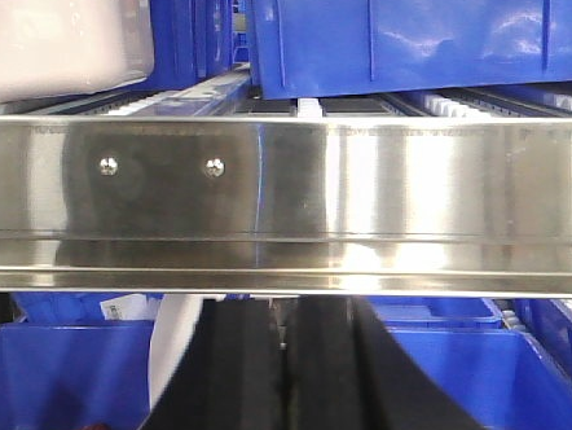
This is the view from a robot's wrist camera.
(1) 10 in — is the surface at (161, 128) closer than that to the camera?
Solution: no
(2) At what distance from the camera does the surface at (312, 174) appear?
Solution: approx. 347 mm
